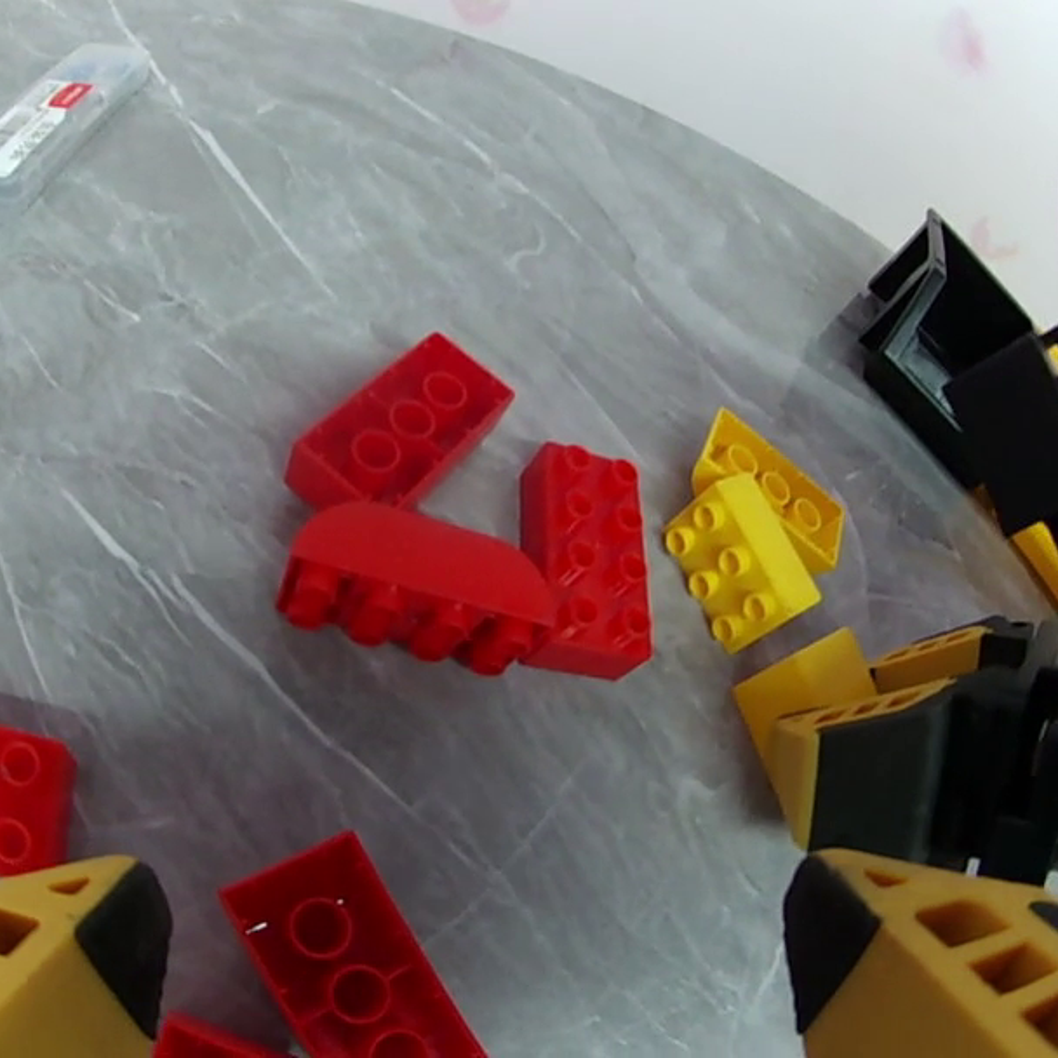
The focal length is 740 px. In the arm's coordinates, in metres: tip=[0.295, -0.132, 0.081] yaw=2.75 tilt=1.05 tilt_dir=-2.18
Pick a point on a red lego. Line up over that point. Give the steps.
Red lego: pixel (354, 982)
Going straight down, the gripper lands at: (394, 911)
Gap right in the picture ≈ -0.007 m
Gap up in the picture ≈ -0.016 m
Picture right, in the arm's axes = (cos(yaw), sin(yaw)) = (cos(2.75), sin(2.75)) = (-0.924, 0.382)
Picture up, in the arm's axes = (-sin(yaw), cos(yaw)) = (-0.382, -0.924)
Move = gap right × picture right + gap up × picture up = -0.007 × (-0.924, 0.382) + (-0.016) × (-0.382, -0.924) = (0.013, 0.012) m
Goal = tip + move = (0.295, -0.132) + (0.013, 0.012) = (0.308, -0.120) m
Distance to move = √(0.013² + 0.012²) = 0.018 m
Lined up before moving (within 0.02 m)? 0.018 < 0.02, so yes
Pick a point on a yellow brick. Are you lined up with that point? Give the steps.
Yellow brick: pixel (827, 674)
Going straight down, the gripper lands at: (394, 911)
Gap right in the picture ≈ 0.127 m
Gap up in the picture ≈ 0.064 m
Picture right, in the arm's axes = (cos(yaw), sin(yaw)) = (cos(2.75), sin(2.75)) = (-0.924, 0.382)
Picture up, in the arm's axes = (-sin(yaw), cos(yaw)) = (-0.382, -0.924)
Move = gap right × picture right + gap up × picture up = 0.127 × (-0.924, 0.382) + 0.064 × (-0.382, -0.924) = (-0.142, -0.011) m
Goal = tip + move = (0.295, -0.132) + (-0.142, -0.011) = (0.153, -0.143) m
Distance to move = √((-0.142)² + (-0.011)²) = 0.142 m
Lined up (within 0.02 m)? 0.142 ≥ 0.02, so no
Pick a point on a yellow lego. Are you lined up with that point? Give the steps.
Yellow lego: pixel (813, 519)
Going straight down, the gripper lands at: (394, 911)
Gap right in the picture ≈ 0.150 m
Gap up in the picture ≈ 0.130 m
Picture right, in the arm's axes = (cos(yaw), sin(yaw)) = (cos(2.75), sin(2.75)) = (-0.924, 0.382)
Picture up, in the arm's axes = (-sin(yaw), cos(yaw)) = (-0.382, -0.924)
Move = gap right × picture right + gap up × picture up = 0.150 × (-0.924, 0.382) + 0.130 × (-0.382, -0.924) = (-0.188, -0.063) m
Goal = tip + move = (0.295, -0.132) + (-0.188, -0.063) = (0.107, -0.195) m
Distance to move = √((-0.188)² + (-0.063)²) = 0.198 m
Lined up (within 0.02 m)? 0.198 ≥ 0.02, so no
